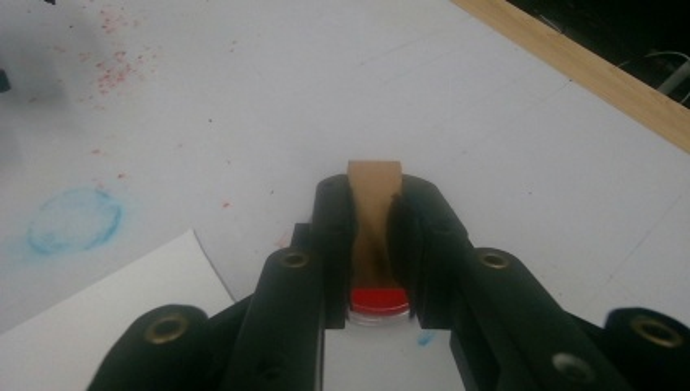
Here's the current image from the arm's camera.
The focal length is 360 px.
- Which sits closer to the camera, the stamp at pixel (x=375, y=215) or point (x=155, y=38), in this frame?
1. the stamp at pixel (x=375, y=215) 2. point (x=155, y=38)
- 1.
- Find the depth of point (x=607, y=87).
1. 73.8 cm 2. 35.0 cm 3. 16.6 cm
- 2.
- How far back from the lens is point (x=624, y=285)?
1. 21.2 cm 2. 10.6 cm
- 1.
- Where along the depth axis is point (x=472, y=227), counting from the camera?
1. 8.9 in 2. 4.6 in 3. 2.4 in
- 1.
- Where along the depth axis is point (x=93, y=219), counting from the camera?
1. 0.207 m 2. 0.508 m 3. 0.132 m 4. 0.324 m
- 1.
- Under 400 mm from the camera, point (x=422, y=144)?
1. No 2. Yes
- 2.
